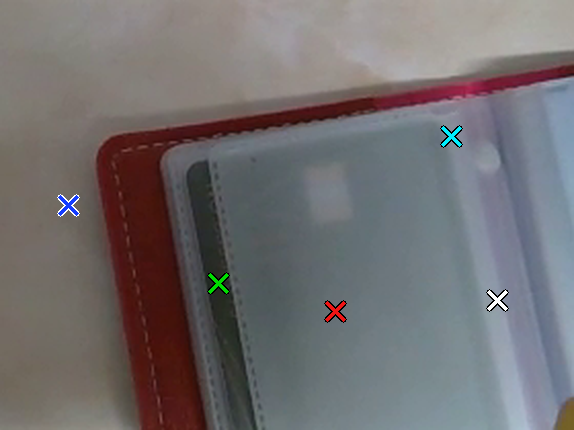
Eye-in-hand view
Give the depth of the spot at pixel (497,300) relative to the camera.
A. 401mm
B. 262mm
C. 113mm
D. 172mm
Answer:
D
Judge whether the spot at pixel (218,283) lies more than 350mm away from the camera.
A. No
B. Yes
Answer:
A
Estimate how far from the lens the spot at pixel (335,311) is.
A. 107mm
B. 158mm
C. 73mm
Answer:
B
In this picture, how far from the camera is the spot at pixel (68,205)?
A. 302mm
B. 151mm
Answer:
B
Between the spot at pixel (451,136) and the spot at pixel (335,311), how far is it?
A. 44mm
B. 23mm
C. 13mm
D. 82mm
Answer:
A
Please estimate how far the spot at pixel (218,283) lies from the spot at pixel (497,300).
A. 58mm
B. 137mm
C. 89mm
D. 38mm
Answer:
A
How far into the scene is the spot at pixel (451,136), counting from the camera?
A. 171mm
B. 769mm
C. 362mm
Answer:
A
